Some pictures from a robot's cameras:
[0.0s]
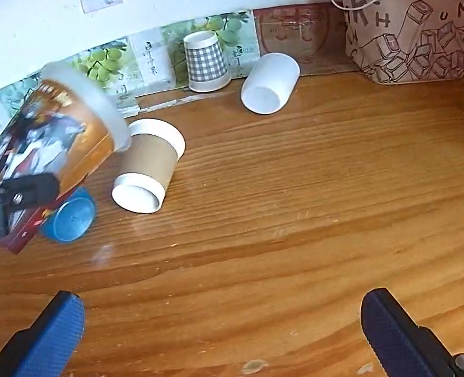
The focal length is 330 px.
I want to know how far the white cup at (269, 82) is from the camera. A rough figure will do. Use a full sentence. The camera sees the white cup at (269, 82) at a depth of 16 inches.
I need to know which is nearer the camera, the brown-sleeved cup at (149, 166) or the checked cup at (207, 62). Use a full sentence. Out of the brown-sleeved cup at (149, 166) and the checked cup at (207, 62), closest to the camera is the brown-sleeved cup.
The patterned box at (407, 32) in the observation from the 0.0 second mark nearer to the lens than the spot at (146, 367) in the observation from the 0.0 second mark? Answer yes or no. No
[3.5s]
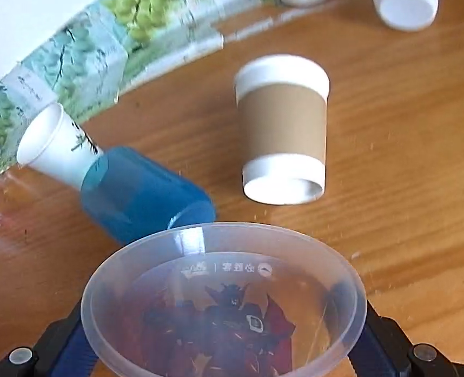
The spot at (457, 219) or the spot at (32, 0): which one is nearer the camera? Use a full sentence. When the spot at (457, 219) and the spot at (32, 0) are compared by distance to the camera, the closer is the spot at (457, 219).
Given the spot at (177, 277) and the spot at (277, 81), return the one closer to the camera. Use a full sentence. Measured from the camera, the closer of the spot at (177, 277) and the spot at (277, 81) is the spot at (177, 277).
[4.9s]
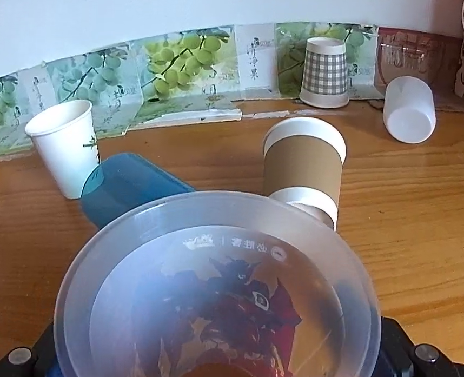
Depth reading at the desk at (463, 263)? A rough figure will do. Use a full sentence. From where the picture was taken, the desk at (463, 263) is about 8 inches away.
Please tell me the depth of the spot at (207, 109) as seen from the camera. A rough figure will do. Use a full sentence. The estimated depth of the spot at (207, 109) from the camera is 17 inches.
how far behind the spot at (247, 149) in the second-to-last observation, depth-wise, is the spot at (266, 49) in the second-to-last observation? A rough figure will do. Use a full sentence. The depth of the spot at (266, 49) in the second-to-last observation minus the depth of the spot at (247, 149) in the second-to-last observation comes out to 5 inches.
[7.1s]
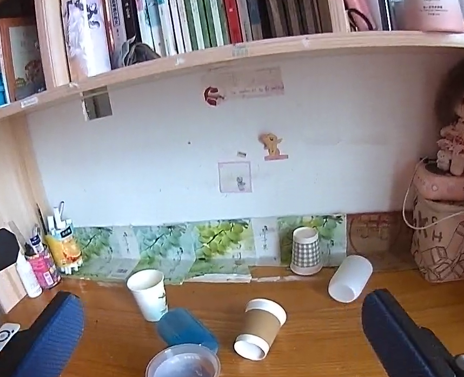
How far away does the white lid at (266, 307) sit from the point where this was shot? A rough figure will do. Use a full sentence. Looking through the camera, the white lid at (266, 307) is about 20 inches away.
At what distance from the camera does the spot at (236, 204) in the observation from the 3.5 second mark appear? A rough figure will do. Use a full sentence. The spot at (236, 204) in the observation from the 3.5 second mark lies at roughly 10 inches from the camera.
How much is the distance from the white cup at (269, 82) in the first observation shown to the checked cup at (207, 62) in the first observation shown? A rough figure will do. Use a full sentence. The segment joining the white cup at (269, 82) in the first observation shown and the checked cup at (207, 62) in the first observation shown has a length of 5 inches.
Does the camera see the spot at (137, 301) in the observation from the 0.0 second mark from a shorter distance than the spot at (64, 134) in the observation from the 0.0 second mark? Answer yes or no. No
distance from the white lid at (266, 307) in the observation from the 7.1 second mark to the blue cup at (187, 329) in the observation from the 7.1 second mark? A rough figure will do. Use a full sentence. The Euclidean distance from the white lid at (266, 307) in the observation from the 7.1 second mark to the blue cup at (187, 329) in the observation from the 7.1 second mark measures 5 inches.
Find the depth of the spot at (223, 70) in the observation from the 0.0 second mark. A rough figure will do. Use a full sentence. The z-distance from the camera to the spot at (223, 70) in the observation from the 0.0 second mark is 20 inches.
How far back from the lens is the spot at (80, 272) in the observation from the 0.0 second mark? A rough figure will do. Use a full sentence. From where the picture was taken, the spot at (80, 272) in the observation from the 0.0 second mark is about 12 inches away.
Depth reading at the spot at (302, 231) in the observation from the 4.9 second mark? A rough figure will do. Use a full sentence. The picture puts the spot at (302, 231) in the observation from the 4.9 second mark at a depth of 4 inches.
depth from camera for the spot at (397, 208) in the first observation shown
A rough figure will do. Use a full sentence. The spot at (397, 208) in the first observation shown sits 12 inches from the camera.
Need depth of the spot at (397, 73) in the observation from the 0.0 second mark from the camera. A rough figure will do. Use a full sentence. Relative to the camera, the spot at (397, 73) in the observation from the 0.0 second mark sits at a depth of 17 inches.
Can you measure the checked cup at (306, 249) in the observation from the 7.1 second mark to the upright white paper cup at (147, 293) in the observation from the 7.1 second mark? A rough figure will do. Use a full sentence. The actual distance between the checked cup at (306, 249) in the observation from the 7.1 second mark and the upright white paper cup at (147, 293) in the observation from the 7.1 second mark is close to 13 inches.
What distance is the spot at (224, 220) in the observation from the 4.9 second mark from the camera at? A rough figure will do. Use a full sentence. Looking through the camera, the spot at (224, 220) in the observation from the 4.9 second mark is about 4 inches away.
